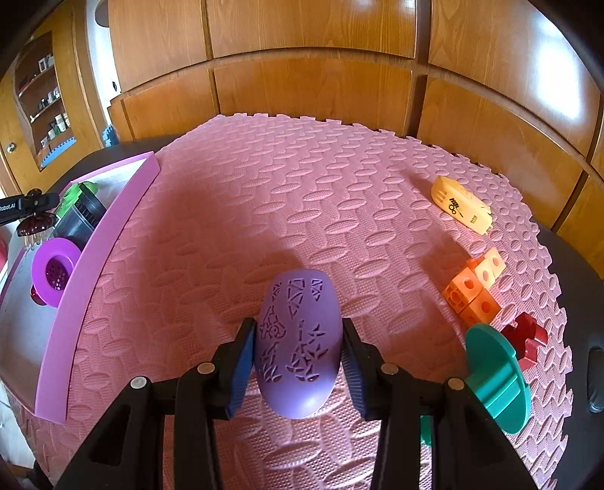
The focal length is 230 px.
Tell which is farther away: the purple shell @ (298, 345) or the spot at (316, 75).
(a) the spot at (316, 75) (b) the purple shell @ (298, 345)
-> a
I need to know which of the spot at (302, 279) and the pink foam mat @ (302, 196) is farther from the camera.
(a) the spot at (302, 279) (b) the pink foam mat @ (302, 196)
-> b
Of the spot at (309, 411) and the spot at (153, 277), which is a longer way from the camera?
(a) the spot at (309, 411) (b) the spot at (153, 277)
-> b
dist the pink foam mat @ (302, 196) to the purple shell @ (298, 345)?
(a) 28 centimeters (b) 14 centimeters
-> b
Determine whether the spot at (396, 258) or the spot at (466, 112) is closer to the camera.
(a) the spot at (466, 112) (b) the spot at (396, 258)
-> b
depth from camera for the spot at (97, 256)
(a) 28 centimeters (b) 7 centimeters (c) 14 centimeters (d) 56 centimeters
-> c
